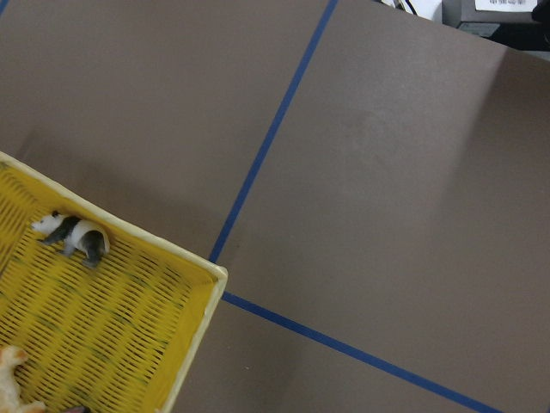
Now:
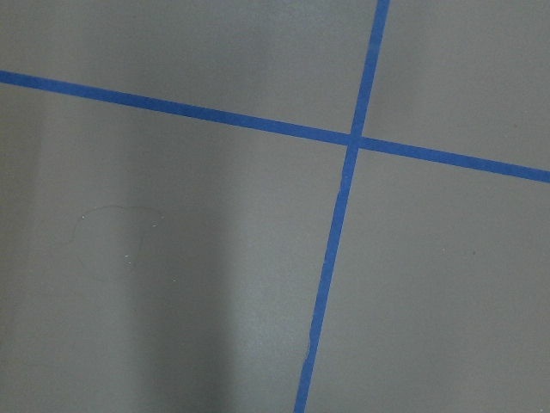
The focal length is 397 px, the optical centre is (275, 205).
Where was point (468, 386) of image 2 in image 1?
out of view
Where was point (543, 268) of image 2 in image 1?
out of view
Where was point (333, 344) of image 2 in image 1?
out of view
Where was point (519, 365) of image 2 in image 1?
out of view
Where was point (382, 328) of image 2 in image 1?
out of view
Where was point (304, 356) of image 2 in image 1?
out of view
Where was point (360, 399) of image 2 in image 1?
out of view
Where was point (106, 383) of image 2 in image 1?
out of view
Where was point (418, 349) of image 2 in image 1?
out of view
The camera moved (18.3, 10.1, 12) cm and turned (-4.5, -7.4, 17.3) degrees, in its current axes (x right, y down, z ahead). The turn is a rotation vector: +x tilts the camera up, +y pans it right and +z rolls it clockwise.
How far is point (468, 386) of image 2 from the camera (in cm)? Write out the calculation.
Match in image 1: out of view, so can't triangulate
Depth by eye ≈ 38.1 cm
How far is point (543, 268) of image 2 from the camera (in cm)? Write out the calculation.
Match in image 1: out of view, so can't triangulate
Depth by eye ≈ 36.7 cm
